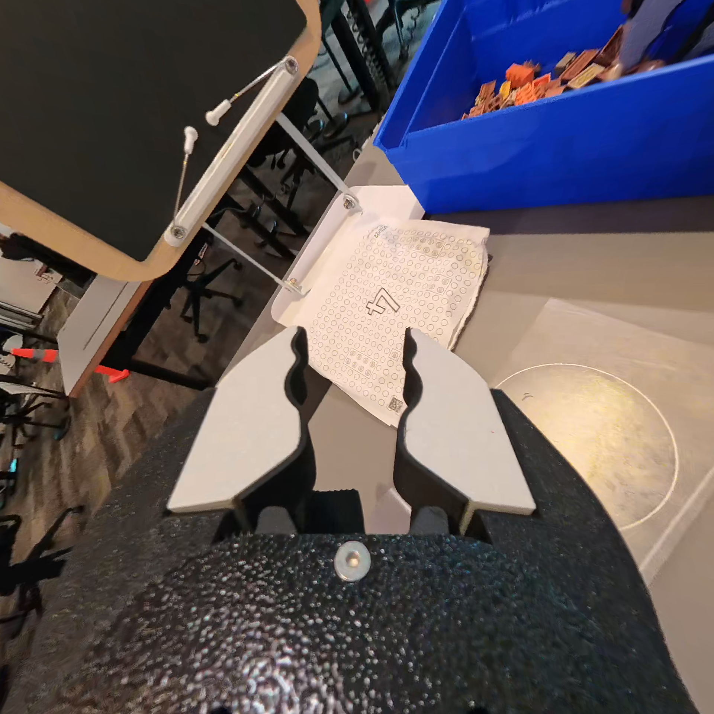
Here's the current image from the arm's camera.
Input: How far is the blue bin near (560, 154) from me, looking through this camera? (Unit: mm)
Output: 217 millimetres
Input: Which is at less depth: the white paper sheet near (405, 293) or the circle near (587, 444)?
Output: the circle
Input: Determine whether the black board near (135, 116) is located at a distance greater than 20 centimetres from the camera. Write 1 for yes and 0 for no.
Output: 1
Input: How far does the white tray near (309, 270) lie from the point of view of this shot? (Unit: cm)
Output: 41.5 centimetres
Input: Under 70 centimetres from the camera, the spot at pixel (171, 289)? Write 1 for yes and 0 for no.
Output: 0
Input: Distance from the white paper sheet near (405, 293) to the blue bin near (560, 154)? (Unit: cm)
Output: 15.1 centimetres
